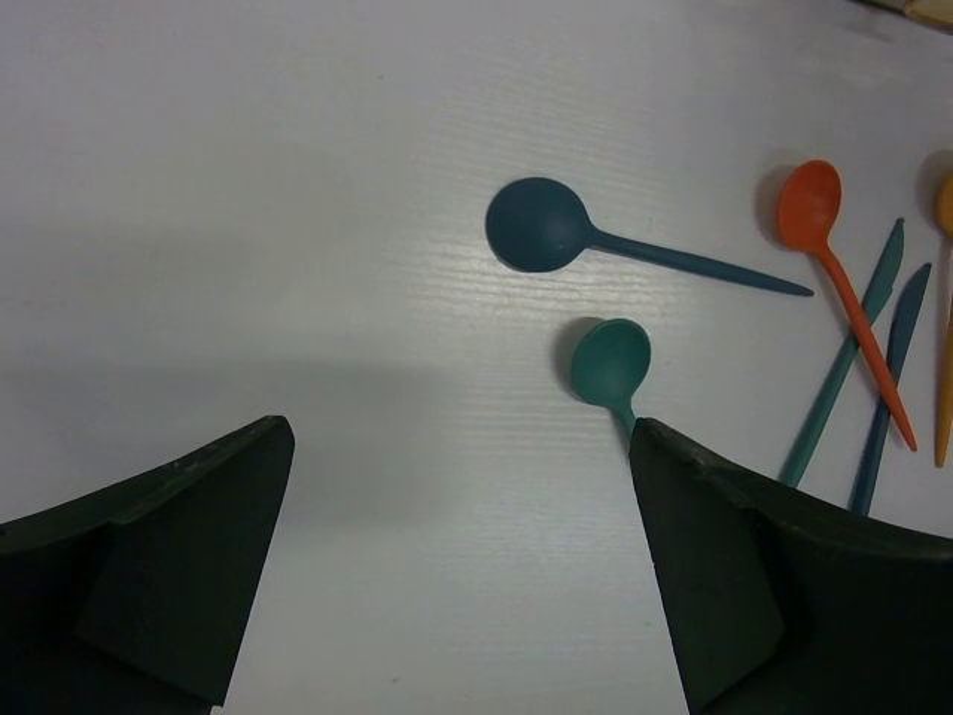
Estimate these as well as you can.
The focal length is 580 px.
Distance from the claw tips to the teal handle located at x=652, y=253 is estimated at 6.5 inches.
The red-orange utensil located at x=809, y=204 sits 9.1 inches from the gripper's fingertips.
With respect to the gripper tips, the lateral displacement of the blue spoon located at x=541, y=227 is 1.3 inches right.
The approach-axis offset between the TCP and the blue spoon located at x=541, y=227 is 4.8 inches.
